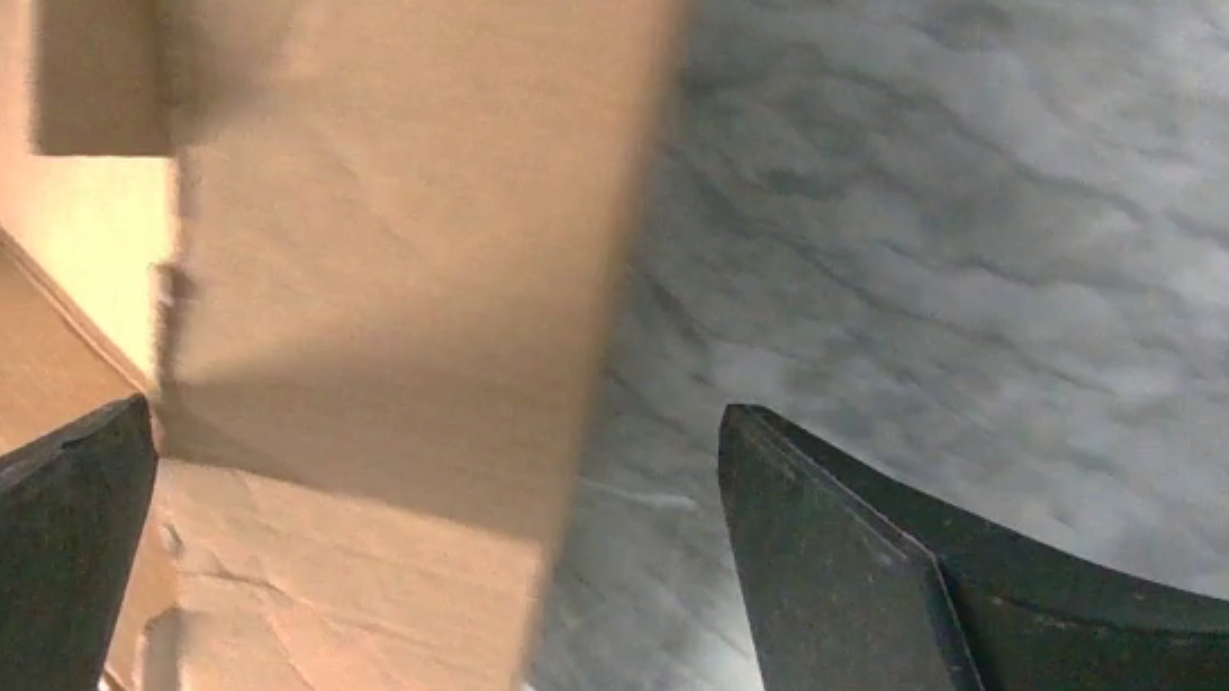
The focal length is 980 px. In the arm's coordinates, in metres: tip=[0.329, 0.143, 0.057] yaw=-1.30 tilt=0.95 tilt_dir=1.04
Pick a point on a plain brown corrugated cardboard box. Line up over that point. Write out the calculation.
Plain brown corrugated cardboard box: pixel (353, 12)
Going straight down, the gripper lands at: (436, 425)
Gap right in the picture ≈ 0.008 m, after correcting for the viewing angle (in raw pixels, the point is left of the landing spot)
Gap up in the picture ≈ 0.060 m
Picture right, in the arm's axes = (cos(yaw), sin(yaw)) = (cos(-1.30), sin(-1.30)) = (0.267, -0.964)
Picture up, in the arm's axes = (-sin(yaw), cos(yaw)) = (0.964, 0.267)
Move = gap right × picture right + gap up × picture up = 0.008 × (0.267, -0.964) + 0.060 × (0.964, 0.267) = (0.060, 0.008) m
New position = tip + move = (0.329, 0.143) + (0.060, 0.008) = (0.389, 0.151) m
Distance to move = √(0.060² + 0.008²) = 0.061 m
Lined up before the move (within 0.02 m)? 0.061 ≥ 0.02, so no
